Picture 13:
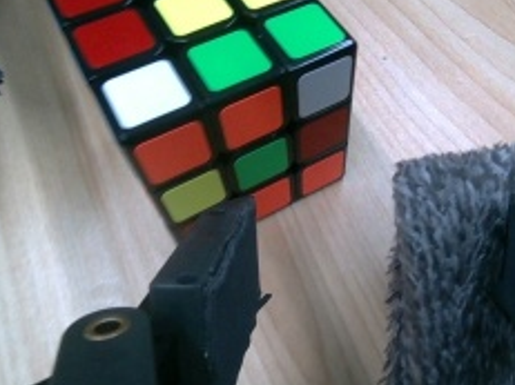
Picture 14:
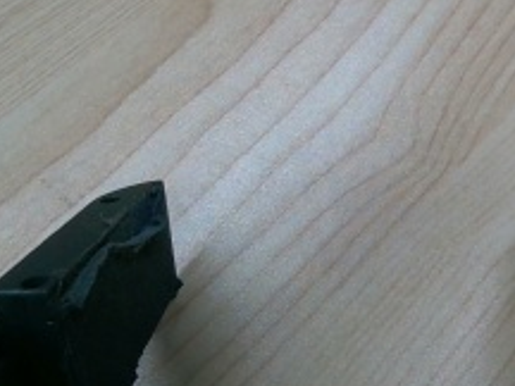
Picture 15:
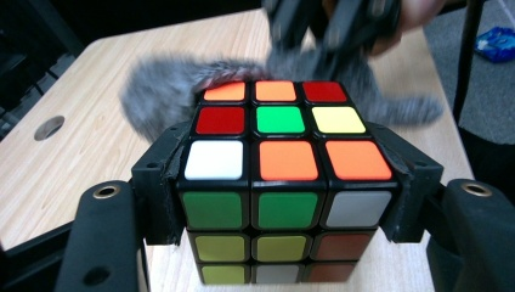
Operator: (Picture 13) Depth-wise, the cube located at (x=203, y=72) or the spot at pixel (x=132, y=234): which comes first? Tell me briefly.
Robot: The cube located at (x=203, y=72).
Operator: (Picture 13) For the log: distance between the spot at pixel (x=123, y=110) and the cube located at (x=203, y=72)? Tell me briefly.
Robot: About 1.8 centimetres apart.
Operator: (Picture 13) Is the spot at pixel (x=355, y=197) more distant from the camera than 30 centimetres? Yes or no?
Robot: no
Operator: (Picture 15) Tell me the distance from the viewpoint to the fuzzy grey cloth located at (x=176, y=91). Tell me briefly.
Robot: Maybe 12.0 centimetres.
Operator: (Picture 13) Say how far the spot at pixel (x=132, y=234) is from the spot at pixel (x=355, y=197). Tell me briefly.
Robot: Approximately 6.9 centimetres.
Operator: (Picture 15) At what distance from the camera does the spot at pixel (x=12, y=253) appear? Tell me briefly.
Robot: Looks like 6.0 centimetres.
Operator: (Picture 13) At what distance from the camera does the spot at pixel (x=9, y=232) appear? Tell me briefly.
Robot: 15.9 centimetres.
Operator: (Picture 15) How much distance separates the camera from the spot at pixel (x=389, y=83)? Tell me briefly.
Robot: Maybe 27.7 centimetres.
